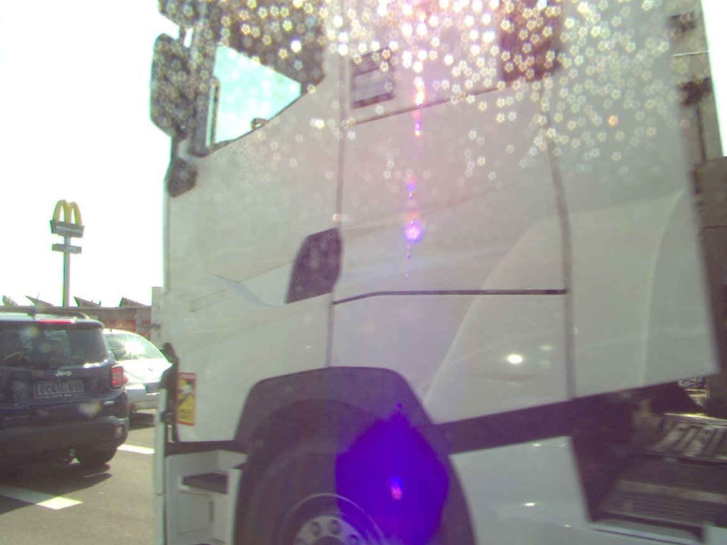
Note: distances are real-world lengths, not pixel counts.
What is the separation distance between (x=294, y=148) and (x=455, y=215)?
0.83 meters

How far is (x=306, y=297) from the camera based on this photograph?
2.62 meters

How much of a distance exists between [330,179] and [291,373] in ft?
2.60

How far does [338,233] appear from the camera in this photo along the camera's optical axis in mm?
2417

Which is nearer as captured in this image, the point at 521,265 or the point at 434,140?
the point at 521,265

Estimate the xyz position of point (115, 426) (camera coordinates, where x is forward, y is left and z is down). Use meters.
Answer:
(6.40, 2.55, 1.54)

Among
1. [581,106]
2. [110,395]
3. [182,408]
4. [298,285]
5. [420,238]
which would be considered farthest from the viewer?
[182,408]

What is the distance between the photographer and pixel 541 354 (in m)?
2.03

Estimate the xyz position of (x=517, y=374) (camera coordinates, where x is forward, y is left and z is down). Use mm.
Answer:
(2058, -527, 333)

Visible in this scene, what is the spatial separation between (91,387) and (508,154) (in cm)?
534

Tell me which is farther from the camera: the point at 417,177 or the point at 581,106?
the point at 417,177

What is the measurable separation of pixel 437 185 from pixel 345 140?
0.49 metres

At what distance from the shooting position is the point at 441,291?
2.25 meters

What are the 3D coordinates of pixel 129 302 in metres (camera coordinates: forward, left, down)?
(44.04, 16.36, 2.09)

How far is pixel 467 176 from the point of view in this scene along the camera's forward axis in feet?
7.27

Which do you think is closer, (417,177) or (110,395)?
(417,177)

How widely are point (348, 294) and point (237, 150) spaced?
891 millimetres

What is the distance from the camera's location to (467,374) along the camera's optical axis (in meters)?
2.16

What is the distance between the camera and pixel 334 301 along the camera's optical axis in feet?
8.20

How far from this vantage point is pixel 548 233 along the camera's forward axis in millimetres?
2039

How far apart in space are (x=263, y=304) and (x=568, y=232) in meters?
1.36

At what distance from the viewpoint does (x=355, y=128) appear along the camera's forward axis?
2510mm

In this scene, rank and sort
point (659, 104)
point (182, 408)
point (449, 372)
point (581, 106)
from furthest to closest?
point (182, 408), point (449, 372), point (581, 106), point (659, 104)
